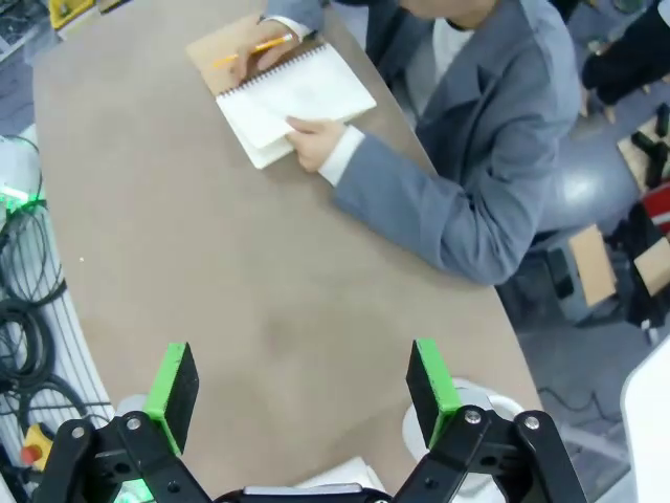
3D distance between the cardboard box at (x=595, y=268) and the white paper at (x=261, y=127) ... 110.0 cm
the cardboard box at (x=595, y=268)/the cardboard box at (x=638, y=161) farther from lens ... The cardboard box at (x=638, y=161)
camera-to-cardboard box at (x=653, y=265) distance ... 99.5 cm
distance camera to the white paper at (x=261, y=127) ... 53.8 cm
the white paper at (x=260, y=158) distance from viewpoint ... 53.3 cm
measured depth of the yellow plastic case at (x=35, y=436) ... 53.5 cm
